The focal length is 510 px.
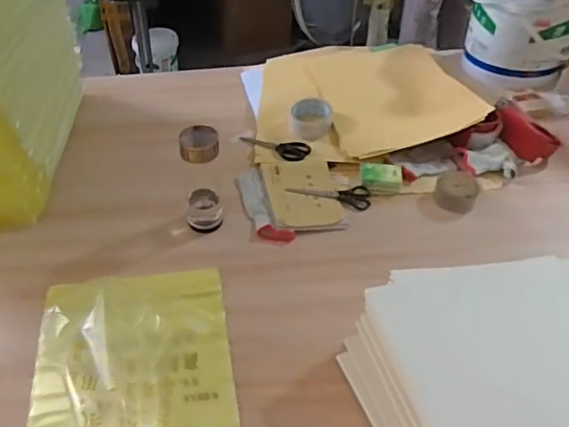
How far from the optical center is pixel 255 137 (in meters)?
1.102

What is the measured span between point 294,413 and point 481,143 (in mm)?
658

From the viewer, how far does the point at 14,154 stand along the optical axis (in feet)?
2.771

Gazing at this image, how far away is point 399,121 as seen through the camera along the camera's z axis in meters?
1.091

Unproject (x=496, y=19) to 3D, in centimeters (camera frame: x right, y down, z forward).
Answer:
(44.1, -41.3, 116.7)

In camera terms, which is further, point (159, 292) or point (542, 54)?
point (542, 54)

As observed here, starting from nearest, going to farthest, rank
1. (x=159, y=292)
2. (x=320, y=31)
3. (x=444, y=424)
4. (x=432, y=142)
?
(x=444, y=424), (x=159, y=292), (x=432, y=142), (x=320, y=31)

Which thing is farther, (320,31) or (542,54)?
(320,31)

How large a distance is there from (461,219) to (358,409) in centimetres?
42.5

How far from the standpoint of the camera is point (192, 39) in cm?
257.9

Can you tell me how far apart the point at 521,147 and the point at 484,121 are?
9.1 cm

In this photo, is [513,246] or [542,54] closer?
[513,246]

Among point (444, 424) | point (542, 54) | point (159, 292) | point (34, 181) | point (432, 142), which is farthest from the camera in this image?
point (542, 54)

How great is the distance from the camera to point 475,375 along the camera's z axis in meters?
0.676

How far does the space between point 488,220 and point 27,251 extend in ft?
2.837

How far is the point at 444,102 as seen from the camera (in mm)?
1097

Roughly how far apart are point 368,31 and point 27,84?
36.61 inches

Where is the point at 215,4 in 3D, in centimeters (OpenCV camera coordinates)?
(-34.4, -102.4, 247.8)

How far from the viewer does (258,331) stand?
789 millimetres

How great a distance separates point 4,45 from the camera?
77.5 cm

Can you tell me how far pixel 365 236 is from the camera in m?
0.924

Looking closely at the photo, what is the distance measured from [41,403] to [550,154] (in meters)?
1.001

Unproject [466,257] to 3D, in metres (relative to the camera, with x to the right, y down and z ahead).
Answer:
(0.303, 0.074, 0.927)
